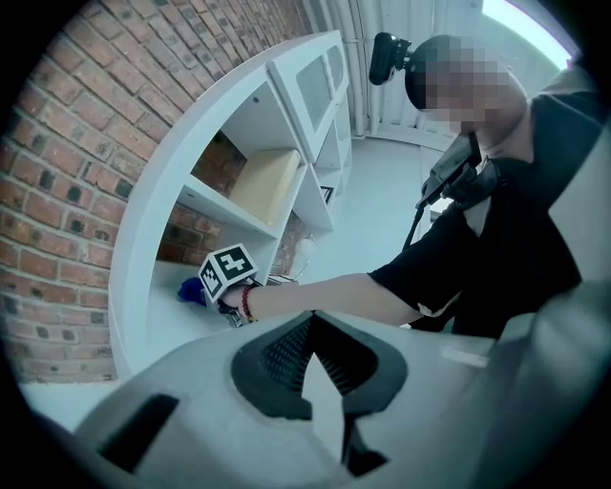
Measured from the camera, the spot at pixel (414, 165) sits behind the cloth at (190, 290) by 1.07 meters.
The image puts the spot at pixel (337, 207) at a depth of 1.13 meters.
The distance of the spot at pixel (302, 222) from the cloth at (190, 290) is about 0.93 meters.
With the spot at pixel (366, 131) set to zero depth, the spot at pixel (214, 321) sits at -1.15 meters.
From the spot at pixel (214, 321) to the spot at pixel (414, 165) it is 2.11 meters.
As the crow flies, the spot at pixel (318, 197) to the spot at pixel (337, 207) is 0.52 meters.
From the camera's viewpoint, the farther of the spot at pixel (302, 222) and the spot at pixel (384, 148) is the spot at pixel (384, 148).
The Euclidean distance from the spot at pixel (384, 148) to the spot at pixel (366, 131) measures 0.31 meters.
